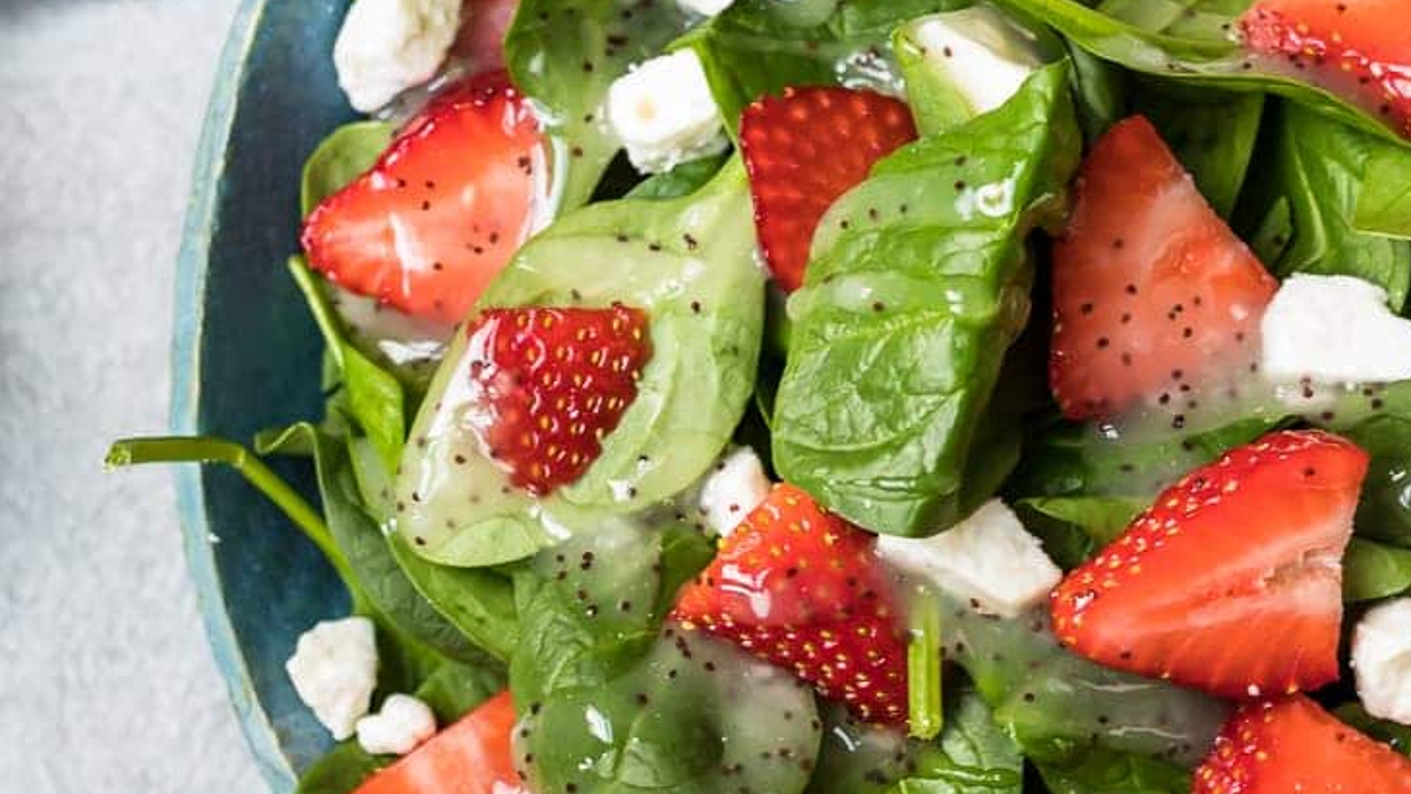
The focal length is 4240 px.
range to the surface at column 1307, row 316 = 20.7 inches
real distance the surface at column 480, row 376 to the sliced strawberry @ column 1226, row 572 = 3.8 inches
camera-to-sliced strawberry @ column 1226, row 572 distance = 20.3 inches
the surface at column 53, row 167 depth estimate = 23.6 inches
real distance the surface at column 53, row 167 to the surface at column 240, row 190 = 2.4 inches
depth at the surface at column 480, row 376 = 20.9 inches
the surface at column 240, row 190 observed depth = 21.7 inches
